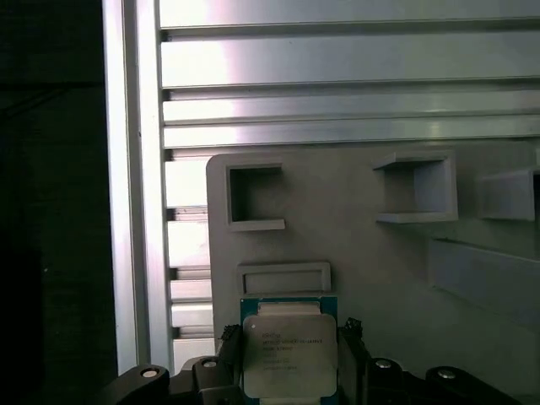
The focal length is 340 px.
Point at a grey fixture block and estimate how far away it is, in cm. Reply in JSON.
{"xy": [420, 193], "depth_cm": 20.9}
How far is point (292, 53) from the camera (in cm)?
22.2
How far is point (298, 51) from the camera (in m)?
0.22
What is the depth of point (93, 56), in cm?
104.9
